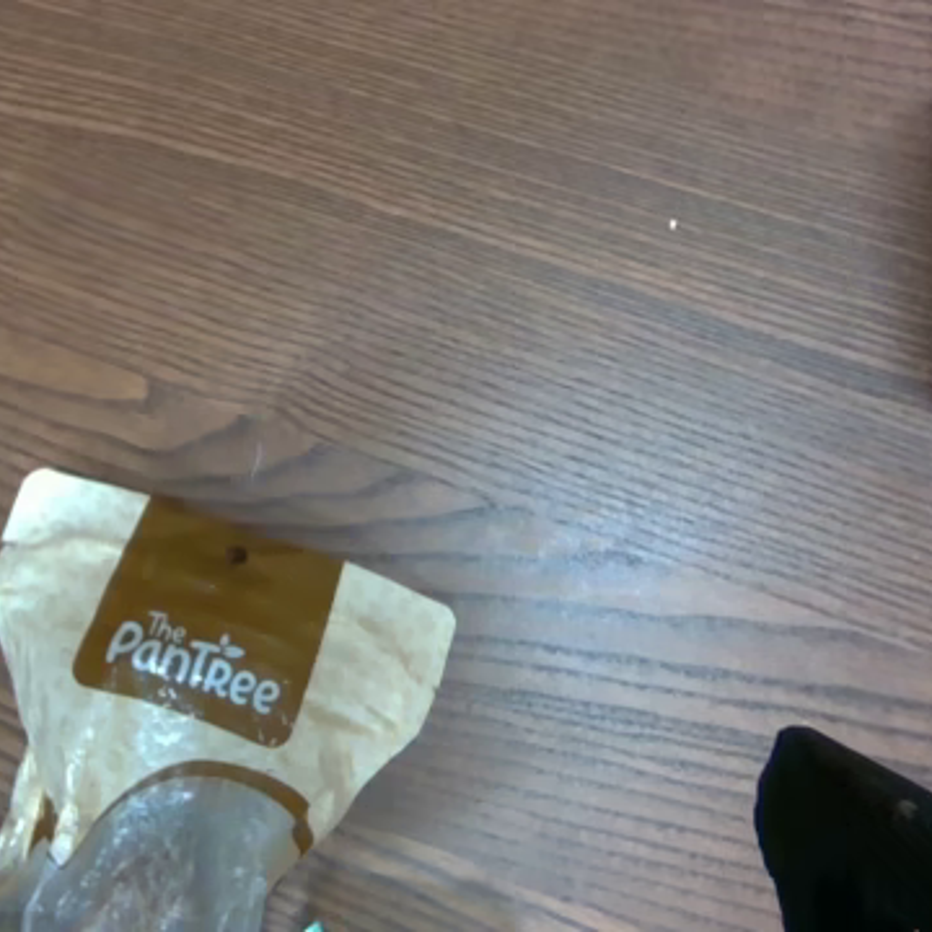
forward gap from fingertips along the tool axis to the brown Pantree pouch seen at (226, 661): 0.130 m
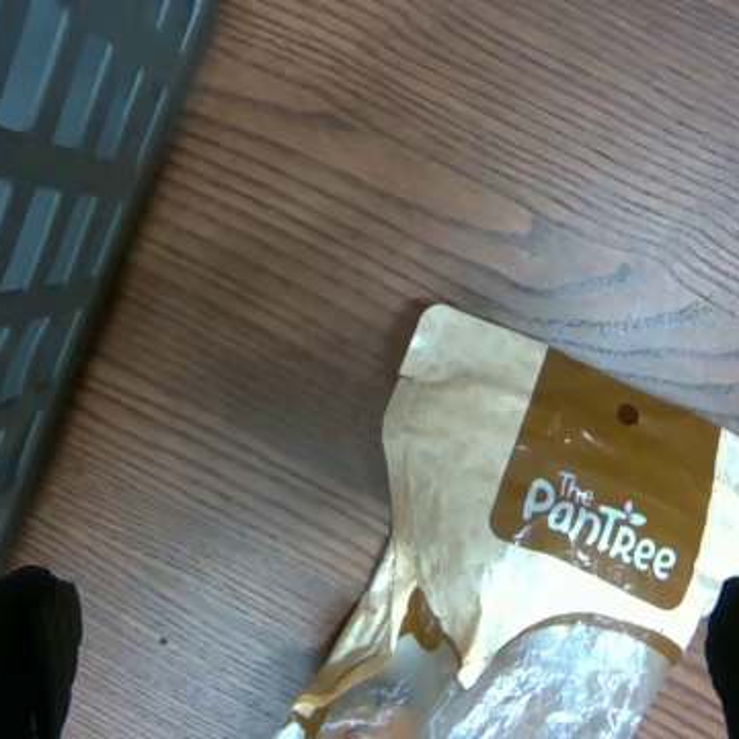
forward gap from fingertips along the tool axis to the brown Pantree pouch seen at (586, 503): 0.100 m
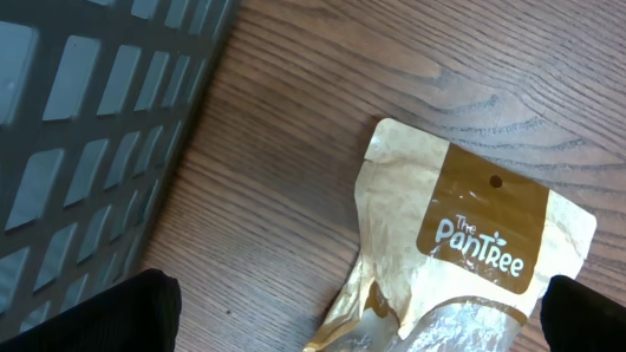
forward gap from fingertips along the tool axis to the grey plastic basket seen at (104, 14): 0.046 m
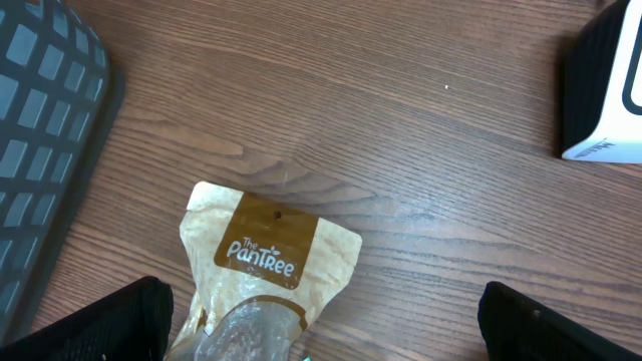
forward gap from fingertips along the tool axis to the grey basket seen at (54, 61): 0.166 m
